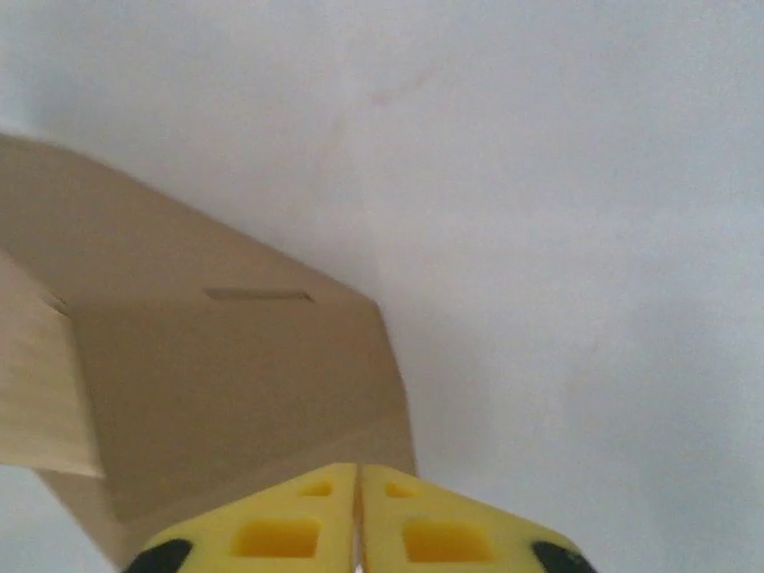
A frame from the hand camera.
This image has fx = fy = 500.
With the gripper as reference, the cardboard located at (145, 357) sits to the left.
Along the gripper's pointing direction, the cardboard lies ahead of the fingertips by 5.4 centimeters.
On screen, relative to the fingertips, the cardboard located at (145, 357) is higher.
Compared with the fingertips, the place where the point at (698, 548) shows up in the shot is lower.
